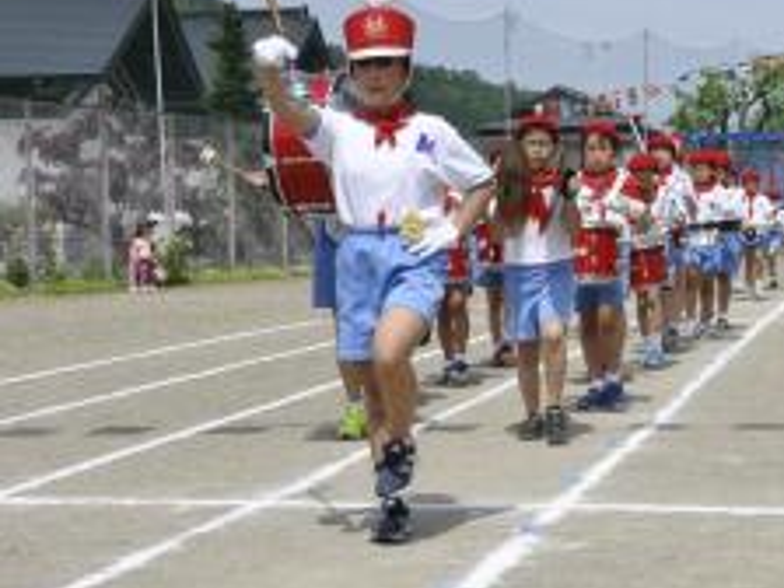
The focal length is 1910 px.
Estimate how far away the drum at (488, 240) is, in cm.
1522.7
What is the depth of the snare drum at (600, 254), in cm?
1241.4
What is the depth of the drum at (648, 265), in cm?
1482.4
